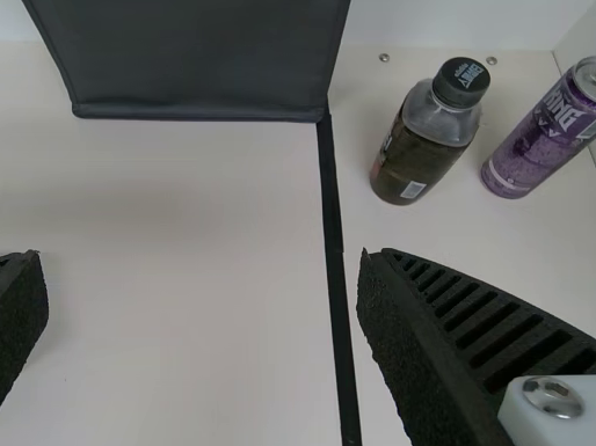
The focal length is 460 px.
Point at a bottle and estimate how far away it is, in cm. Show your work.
Pixel: (436, 123)
Edge pixels: (398, 115), (465, 148)
Span in pixels = √((465 - 398)² + (148 - 115)²) = 75 px
Physical span ≈ 6.4 cm
Depth = focal length · physical span / span in pixels = 460 · 6.4 / 75 = 39.3 cm
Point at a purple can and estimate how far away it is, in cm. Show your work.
Pixel: (567, 118)
Edge pixels: (532, 110), (577, 152)
Span in pixels = √((577 - 532)² + (152 - 110)²) = 62 px
Physical span ≈ 5.5 cm
Depth = focal length · physical span / span in pixels = 460 · 5.5 / 62 = 40.8 cm
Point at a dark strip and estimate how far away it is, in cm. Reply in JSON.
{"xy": [328, 170], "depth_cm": 51.6}
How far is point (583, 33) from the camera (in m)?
0.56
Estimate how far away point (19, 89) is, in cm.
55.9
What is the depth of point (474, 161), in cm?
52.6
